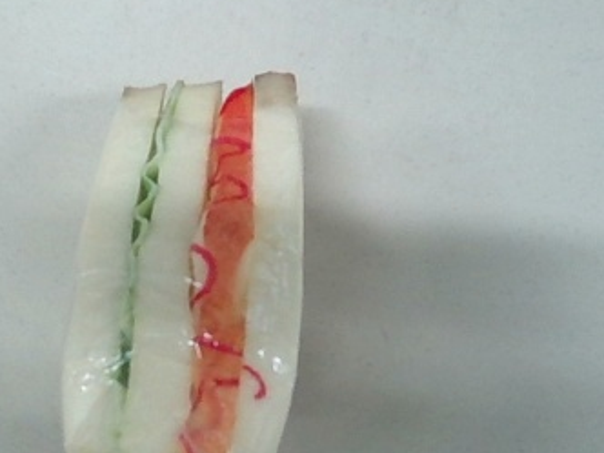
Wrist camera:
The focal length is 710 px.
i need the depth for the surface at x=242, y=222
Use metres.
0.152
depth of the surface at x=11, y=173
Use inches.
8.7
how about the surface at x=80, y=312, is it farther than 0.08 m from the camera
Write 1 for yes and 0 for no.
1
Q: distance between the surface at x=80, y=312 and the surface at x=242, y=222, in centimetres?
3.9
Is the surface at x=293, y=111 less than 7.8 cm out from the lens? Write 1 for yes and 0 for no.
0
